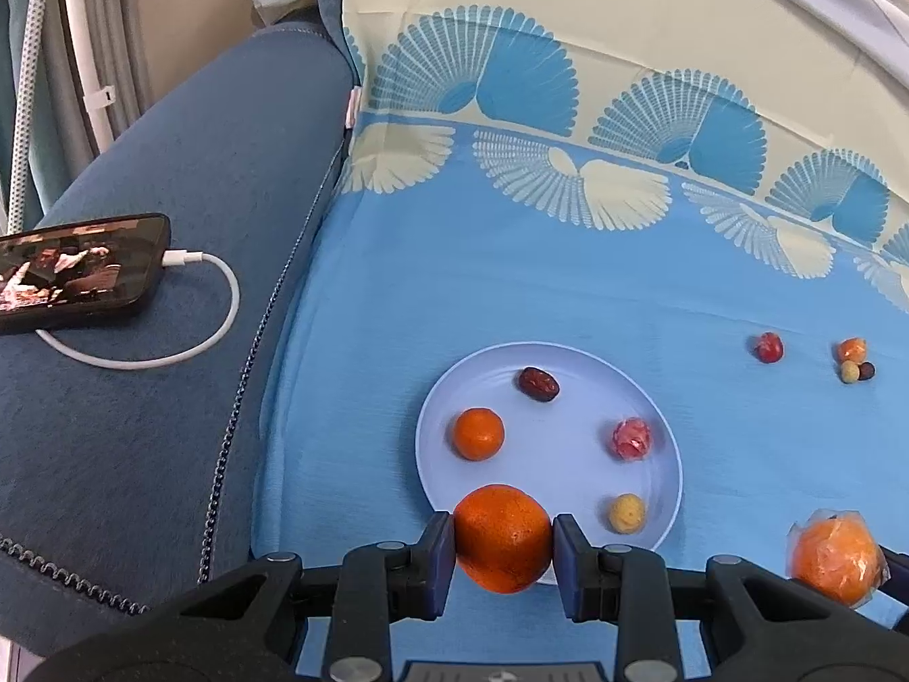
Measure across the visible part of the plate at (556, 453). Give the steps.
Actual size ≈ 19.8 cm
Opposite edges: (420, 410), (681, 468)
Size in the image = √((681 - 420)² + (468 - 410)²) = 267 px
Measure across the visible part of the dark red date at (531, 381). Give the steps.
Actual size ≈ 3.4 cm
Opposite edges: (518, 374), (557, 394)
Size in the image = √((557 - 518)² + (394 - 374)²) = 44 px
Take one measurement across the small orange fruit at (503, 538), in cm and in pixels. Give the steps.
Actual size ≈ 3.3 cm
Opposite edges: (499, 484), (507, 593)
Size in the image = √((507 - 499)² + (593 - 484)²) = 109 px
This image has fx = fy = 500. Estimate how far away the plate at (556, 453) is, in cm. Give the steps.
Depth = focal length · actual size / size in the image = 500 · 19.8 / 267 = 37.1 cm
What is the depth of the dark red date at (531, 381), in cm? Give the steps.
Depth = focal length · actual size / size in the image = 500 · 3.4 / 44 = 38.6 cm
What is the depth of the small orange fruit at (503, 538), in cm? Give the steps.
Depth = focal length · actual size / size in the image = 500 · 3.3 / 109 = 15.1 cm
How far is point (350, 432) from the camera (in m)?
0.349
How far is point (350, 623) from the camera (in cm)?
7.2
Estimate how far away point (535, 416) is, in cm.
38.7
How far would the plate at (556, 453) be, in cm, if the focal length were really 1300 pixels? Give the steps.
Depth = focal length · actual size / size in the image = 1300 · 19.8 / 267 = 96.4 cm
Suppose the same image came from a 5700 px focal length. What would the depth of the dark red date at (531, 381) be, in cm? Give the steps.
Depth = focal length · actual size / size in the image = 5700 · 3.4 / 44 = 440.5 cm
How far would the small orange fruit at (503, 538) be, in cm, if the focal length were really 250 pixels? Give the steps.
Depth = focal length · actual size / size in the image = 250 · 3.3 / 109 = 7.6 cm
